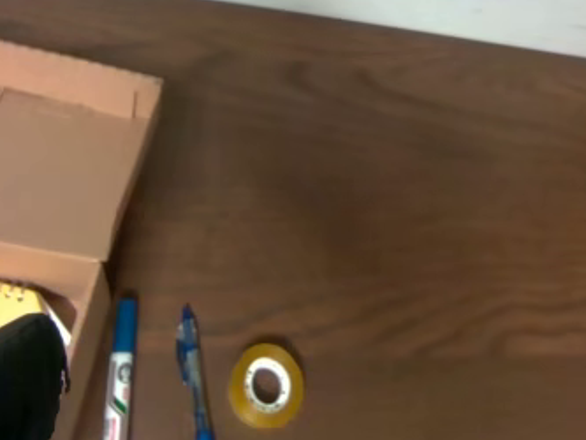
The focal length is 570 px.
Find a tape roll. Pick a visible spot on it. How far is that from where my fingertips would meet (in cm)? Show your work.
Where the fingertips would meet: pixel (335, 360), depth ≈ 9.5 cm
Tape roll: pixel (261, 414), depth ≈ 40.8 cm
Ahead = object depth − fingertip depth = 40.8 − 9.5 = 31.3 cm
Right of the fingertips ≈ -5.4 cm
Down from the fingertips ≈ 15.5 cm
Total distance = √(ahead² + right² + down²) = √(31.3² + (-5.4)² + 15.5²) = 35.3 cm
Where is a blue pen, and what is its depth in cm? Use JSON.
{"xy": [187, 330], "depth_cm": 43.0}
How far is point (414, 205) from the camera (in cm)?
54.0
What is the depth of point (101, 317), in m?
0.397
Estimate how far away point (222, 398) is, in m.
0.418
